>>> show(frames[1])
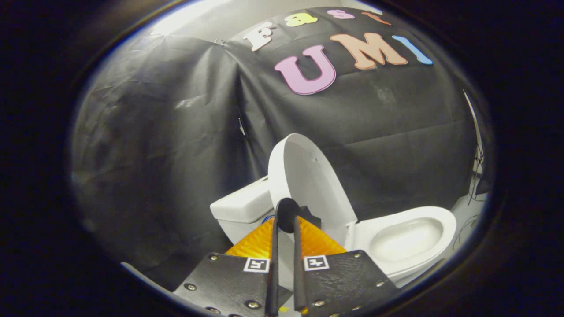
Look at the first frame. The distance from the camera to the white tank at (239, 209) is 18.1 cm.
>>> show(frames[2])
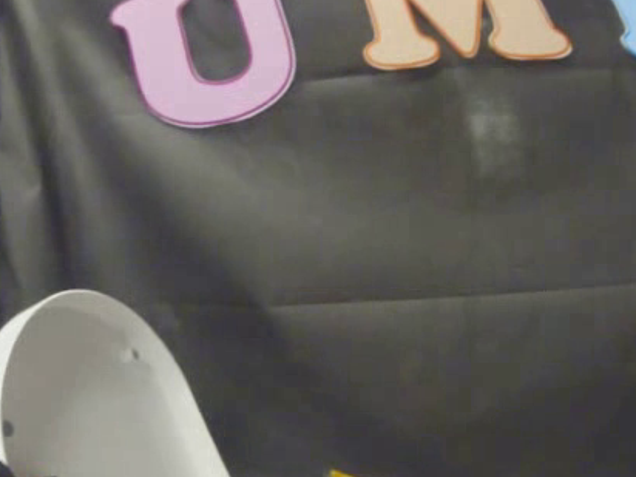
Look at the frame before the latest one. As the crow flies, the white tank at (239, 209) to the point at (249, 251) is 10.8 cm.
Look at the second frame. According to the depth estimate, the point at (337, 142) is 76.7 cm from the camera.
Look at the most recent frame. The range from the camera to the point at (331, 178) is 77.0 cm.
